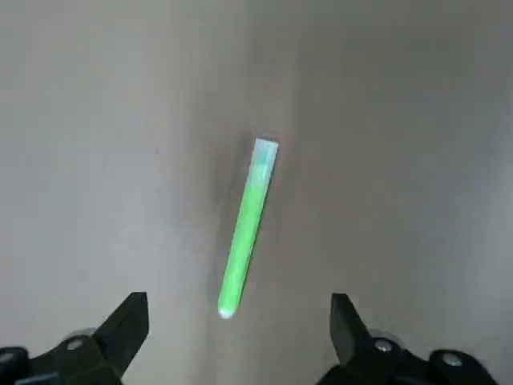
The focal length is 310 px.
Need depth of the pen from the camera. Tell me briefly.
=> About 8.5 inches from the camera.
Okay, and how long is the pen? Answer in a sentence.
=> It's 5.3 inches long.
Tell me if the pen is wider than 1.6 inches. Answer yes or no.
=> No
